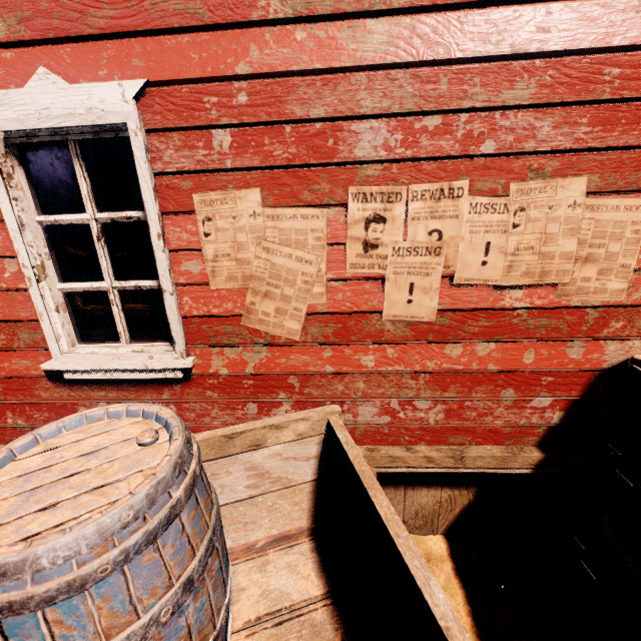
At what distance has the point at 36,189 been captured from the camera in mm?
3652

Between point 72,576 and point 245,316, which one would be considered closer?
point 72,576

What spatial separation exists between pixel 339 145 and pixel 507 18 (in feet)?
3.11

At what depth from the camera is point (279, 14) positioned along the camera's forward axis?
155cm

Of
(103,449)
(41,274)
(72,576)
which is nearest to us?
(72,576)

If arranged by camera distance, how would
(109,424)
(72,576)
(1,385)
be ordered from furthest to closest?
1. (1,385)
2. (109,424)
3. (72,576)

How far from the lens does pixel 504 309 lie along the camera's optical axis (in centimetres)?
198

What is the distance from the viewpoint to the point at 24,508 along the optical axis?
33.1 inches

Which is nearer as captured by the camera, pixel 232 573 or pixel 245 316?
pixel 232 573

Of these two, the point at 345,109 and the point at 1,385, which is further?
the point at 1,385

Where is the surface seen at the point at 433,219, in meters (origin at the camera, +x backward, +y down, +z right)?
(-1.80, -0.56, 0.63)

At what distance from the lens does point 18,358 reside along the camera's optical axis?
228 centimetres

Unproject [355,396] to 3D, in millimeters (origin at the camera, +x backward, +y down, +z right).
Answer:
(-2215, 523, 239)

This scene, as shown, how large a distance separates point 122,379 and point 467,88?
109 inches

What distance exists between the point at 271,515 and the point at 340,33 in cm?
250

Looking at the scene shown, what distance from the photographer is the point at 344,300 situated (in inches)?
78.8

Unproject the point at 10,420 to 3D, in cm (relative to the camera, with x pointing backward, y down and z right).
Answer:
(-246, 76, -237)

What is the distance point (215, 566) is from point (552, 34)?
2.66m

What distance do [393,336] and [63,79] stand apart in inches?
90.9

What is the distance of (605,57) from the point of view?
5.07 feet

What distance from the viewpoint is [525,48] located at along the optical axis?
1.54 meters

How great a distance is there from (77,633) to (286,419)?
105cm

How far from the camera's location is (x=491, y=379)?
2129 millimetres
